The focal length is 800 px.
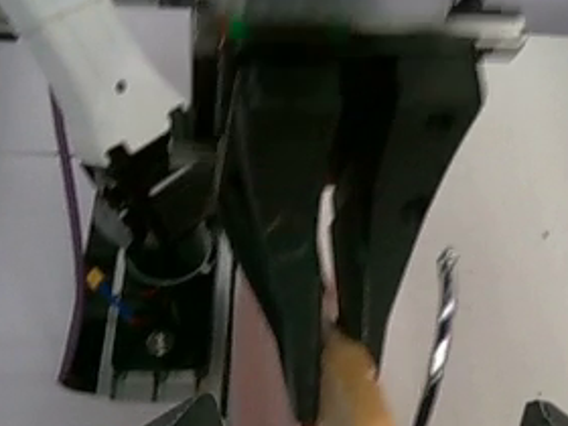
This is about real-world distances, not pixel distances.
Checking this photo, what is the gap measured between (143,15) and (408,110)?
0.68 m

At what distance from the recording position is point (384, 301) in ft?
0.77

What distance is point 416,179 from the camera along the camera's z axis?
213 millimetres

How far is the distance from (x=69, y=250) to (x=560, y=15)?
1.759 ft

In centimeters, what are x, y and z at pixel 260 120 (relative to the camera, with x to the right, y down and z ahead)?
(-0.5, -2.1, 19.2)

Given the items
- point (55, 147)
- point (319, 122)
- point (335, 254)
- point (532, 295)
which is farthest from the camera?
point (55, 147)

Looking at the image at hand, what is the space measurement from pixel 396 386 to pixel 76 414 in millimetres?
230

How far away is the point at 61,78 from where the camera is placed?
50.6cm

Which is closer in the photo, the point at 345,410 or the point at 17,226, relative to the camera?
the point at 345,410

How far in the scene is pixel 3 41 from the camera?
2.690ft

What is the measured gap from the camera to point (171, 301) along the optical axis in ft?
2.03

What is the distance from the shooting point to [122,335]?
0.60m

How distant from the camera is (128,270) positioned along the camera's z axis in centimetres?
62.6

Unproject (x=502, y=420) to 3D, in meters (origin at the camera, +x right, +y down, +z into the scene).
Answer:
(0.158, 0.151, 0.552)

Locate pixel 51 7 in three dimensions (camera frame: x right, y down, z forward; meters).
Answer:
(-0.127, -0.113, 0.488)

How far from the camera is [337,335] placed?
0.24 metres

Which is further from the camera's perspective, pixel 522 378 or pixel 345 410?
pixel 522 378

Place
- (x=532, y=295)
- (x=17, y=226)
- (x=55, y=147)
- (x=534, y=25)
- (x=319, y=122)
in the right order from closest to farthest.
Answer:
(x=319, y=122), (x=532, y=295), (x=17, y=226), (x=55, y=147), (x=534, y=25)

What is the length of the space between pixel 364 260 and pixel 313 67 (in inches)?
2.43

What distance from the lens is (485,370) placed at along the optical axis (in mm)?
579

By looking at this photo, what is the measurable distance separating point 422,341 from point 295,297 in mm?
391

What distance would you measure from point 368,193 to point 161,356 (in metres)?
0.41

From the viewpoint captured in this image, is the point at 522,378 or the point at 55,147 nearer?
the point at 522,378
